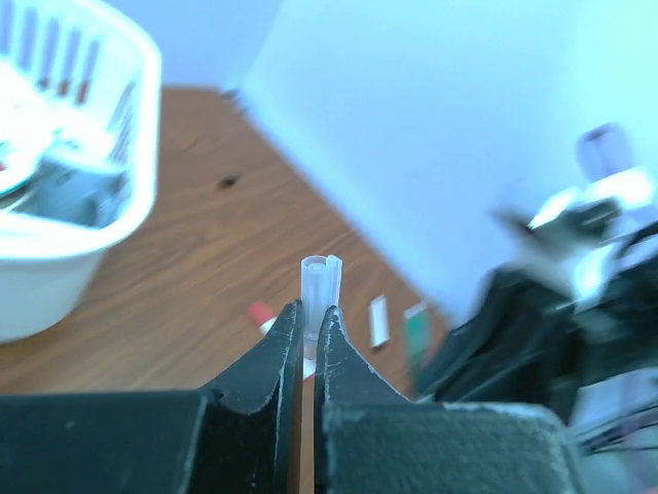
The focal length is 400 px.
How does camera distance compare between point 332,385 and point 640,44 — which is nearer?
point 332,385

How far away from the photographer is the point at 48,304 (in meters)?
0.314

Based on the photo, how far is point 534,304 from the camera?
0.776 ft

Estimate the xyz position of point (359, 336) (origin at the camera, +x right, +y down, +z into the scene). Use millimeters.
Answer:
(36, 129, 605)

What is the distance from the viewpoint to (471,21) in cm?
67.0

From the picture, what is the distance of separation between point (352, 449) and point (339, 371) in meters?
0.055

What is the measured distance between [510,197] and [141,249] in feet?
1.366

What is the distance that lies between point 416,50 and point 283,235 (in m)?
0.418

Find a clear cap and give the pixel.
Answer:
[320,283]

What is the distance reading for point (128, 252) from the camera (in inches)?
18.41

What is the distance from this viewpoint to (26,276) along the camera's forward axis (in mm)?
266

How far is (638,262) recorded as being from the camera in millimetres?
264

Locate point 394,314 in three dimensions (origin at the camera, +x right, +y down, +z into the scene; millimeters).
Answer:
(102, 111, 696)

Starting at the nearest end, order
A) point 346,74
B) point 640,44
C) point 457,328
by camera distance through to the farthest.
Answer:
1. point 457,328
2. point 640,44
3. point 346,74

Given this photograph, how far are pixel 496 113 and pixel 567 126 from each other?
0.114m

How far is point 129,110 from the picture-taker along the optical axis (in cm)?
46.6

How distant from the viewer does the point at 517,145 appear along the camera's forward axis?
69.0 centimetres

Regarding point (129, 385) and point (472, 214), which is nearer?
point (129, 385)
